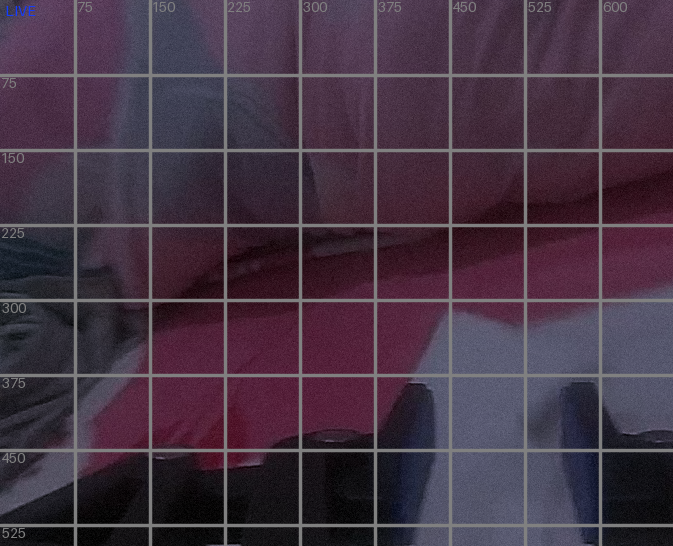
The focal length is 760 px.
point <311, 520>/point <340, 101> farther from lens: point <340, 101>
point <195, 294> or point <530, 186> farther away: point <195, 294>
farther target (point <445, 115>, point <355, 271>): point <355, 271>
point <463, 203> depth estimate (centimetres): 43.0
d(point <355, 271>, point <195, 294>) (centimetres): 16.0
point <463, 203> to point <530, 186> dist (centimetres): 4.1
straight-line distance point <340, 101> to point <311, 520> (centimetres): 35.0
